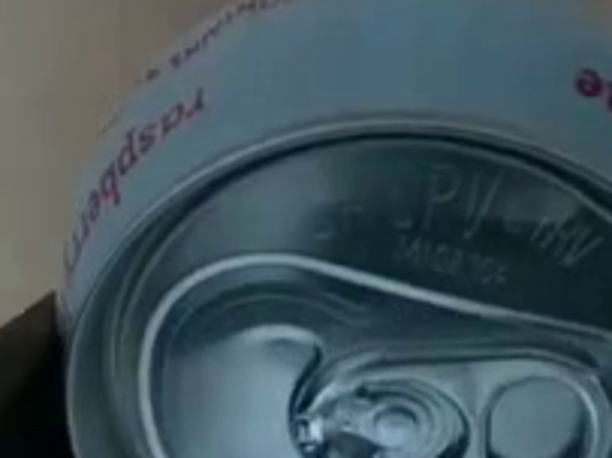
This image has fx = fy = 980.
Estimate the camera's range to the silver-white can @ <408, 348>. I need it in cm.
That's 8.2 cm.

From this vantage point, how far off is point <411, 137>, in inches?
Looks like 3.0 in.

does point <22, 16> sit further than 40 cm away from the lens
no

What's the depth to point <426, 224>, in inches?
3.1 in.

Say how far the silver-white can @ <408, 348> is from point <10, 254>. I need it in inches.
Around 6.2 in.

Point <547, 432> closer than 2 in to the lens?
no

